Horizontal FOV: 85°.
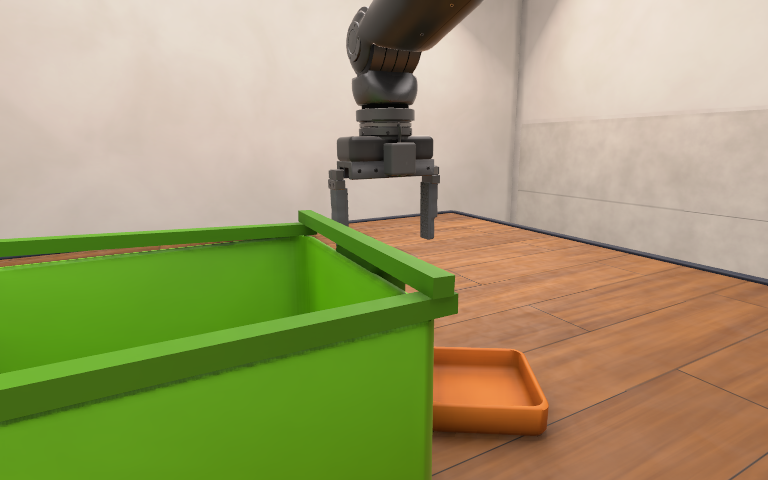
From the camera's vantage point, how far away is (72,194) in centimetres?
143.3

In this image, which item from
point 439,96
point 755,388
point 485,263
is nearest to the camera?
point 755,388

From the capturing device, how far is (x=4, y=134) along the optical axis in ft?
4.340

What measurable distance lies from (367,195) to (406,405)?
1738 mm

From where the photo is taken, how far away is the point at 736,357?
1.779 feet

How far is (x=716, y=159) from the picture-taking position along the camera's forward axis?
4.789ft

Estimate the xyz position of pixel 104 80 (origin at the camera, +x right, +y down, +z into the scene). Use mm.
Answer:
(-941, -537, 1413)

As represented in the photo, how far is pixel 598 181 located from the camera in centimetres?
186.7

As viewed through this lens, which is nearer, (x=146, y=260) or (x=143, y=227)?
(x=146, y=260)

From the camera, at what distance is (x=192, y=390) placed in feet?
0.589

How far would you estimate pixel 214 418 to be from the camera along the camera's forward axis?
18.6cm

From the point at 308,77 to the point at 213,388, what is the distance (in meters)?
1.717

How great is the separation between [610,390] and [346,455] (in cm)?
37.7

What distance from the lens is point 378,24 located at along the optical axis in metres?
0.413

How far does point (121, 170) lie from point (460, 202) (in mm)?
1511

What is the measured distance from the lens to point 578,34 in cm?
187.8

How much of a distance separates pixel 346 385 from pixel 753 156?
1.716 meters

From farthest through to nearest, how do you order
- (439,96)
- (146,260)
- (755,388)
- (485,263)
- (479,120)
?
(479,120)
(439,96)
(485,263)
(755,388)
(146,260)

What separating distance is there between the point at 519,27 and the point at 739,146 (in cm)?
119.4

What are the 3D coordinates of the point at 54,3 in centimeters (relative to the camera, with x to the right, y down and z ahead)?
(-103.4, -74.2, 131.7)

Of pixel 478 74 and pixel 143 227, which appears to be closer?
pixel 143 227

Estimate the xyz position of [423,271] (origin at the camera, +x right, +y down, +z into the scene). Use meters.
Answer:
(0.022, 0.018, 0.236)

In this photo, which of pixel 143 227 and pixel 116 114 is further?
pixel 143 227
